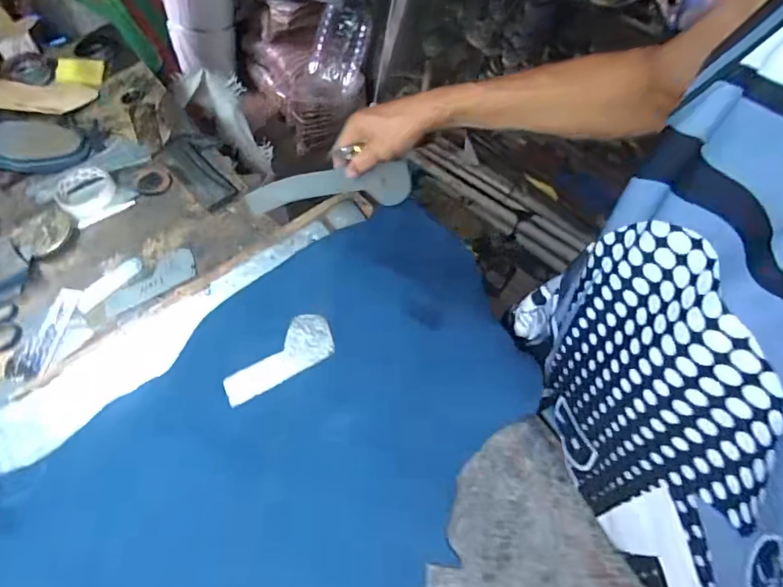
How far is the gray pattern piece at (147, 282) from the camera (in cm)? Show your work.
Endpoints: (104, 310), (194, 257)
Actual size ≈ 14.3 cm
Size in pixels = √((194 - 104)² + (310 - 257)²) = 104 px
Focal length ≈ 480 px
Distance = focal length · actual size / size in pixels = 480 · 14.3 / 104 = 66.0 cm
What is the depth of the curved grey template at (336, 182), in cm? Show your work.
Endpoints: (245, 202), (412, 182)
Actual size ≈ 21.0 cm
Size in pixels = √((412 - 245)² + (202 - 182)²) = 168 px
Distance = focal length · actual size / size in pixels = 480 · 21.0 / 168 = 60.0 cm
